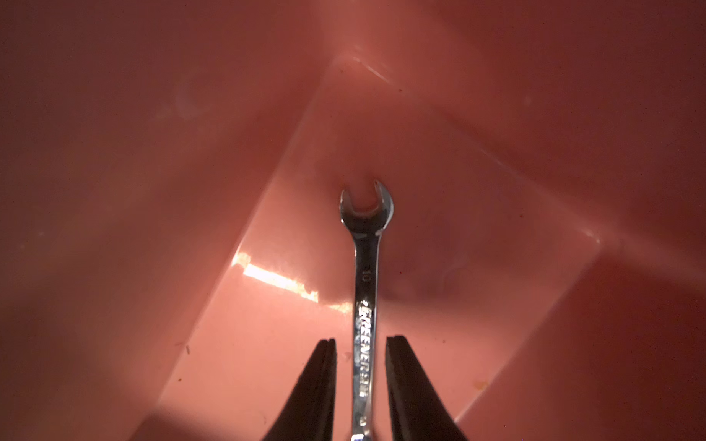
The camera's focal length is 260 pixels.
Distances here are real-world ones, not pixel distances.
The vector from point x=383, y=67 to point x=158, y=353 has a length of fourteen centimetres.
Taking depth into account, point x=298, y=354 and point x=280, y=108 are ten centimetres apart.
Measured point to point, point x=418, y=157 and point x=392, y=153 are one centimetre apart.
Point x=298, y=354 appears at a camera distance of twelve centimetres.
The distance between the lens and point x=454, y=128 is ten centimetres.
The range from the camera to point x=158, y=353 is eleven centimetres.
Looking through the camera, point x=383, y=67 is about nine centimetres away.
